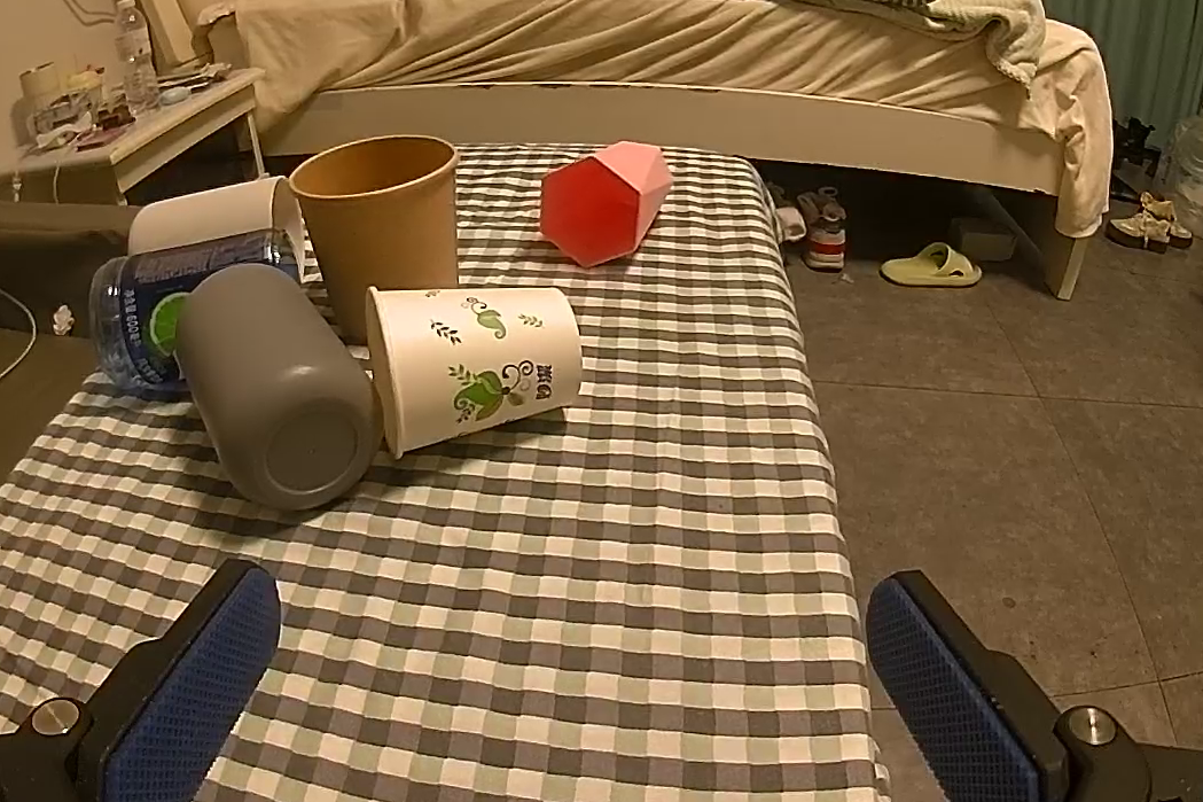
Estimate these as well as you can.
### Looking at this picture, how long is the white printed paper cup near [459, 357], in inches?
3.3 inches

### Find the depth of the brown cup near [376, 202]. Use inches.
12.3 inches

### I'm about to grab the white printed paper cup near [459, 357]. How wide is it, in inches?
2.2 inches

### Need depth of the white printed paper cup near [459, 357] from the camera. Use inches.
10.5 inches

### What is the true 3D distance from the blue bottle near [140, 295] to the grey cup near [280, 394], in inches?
5.1 inches

